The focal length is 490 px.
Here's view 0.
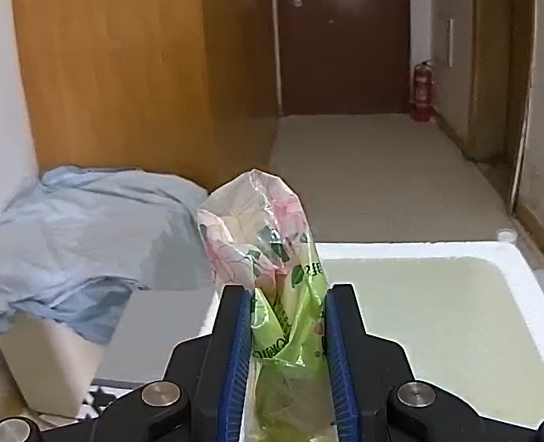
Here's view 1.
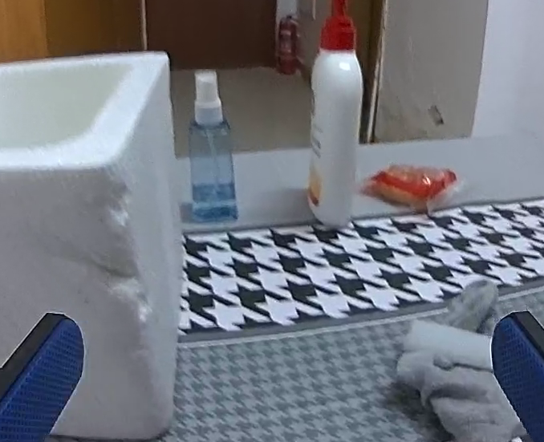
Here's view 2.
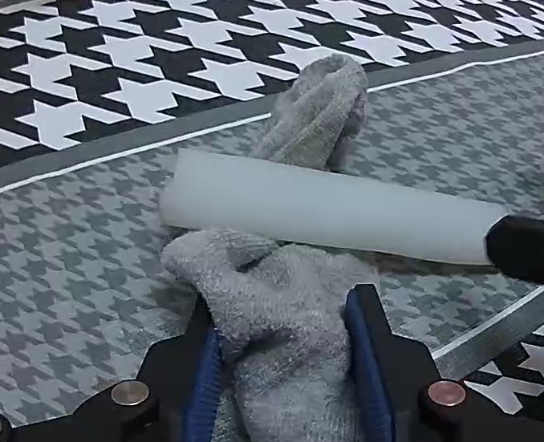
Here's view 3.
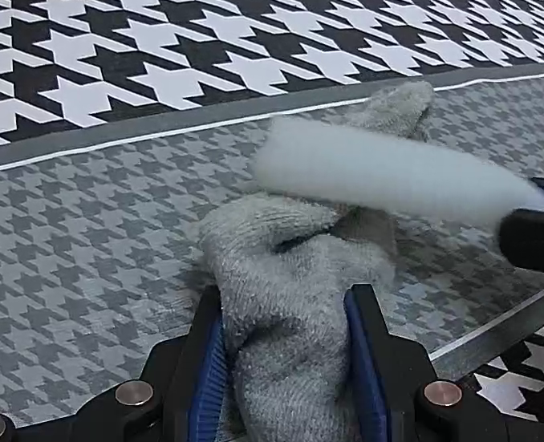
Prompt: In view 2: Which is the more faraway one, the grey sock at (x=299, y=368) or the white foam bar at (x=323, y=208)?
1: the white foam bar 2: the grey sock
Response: 1

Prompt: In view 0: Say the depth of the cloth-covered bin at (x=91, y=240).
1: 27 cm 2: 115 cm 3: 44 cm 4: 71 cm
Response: 2

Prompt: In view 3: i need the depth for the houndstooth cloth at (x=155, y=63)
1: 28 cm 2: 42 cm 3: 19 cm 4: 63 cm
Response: 3

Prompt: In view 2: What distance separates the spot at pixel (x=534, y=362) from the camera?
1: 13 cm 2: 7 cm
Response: 1

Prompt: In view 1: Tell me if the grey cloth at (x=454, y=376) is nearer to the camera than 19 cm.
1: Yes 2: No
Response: 2

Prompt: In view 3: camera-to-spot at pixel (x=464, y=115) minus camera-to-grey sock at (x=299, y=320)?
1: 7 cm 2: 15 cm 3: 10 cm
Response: 3

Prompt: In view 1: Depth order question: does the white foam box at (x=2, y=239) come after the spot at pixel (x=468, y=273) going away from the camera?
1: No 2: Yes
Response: 1

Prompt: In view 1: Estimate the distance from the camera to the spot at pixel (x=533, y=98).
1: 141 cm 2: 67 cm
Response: 1

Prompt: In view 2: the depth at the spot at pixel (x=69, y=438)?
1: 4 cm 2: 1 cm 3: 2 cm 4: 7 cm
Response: 4

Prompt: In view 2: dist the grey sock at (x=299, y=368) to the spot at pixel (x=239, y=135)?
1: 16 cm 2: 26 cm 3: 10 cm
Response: 3

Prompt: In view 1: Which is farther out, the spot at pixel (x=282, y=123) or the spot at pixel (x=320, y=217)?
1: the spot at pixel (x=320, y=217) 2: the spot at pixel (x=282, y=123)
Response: 2

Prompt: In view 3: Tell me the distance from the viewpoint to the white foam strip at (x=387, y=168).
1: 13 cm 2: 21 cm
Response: 1

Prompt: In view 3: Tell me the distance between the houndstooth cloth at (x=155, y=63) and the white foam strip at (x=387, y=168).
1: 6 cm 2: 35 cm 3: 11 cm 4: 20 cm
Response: 3

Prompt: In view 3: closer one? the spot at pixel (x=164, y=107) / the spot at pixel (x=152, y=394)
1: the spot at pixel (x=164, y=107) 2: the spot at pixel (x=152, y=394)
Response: 2

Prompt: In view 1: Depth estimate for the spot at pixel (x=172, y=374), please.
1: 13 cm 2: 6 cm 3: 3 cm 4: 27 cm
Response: 4

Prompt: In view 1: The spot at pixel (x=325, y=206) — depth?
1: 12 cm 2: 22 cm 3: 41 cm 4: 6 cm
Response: 3

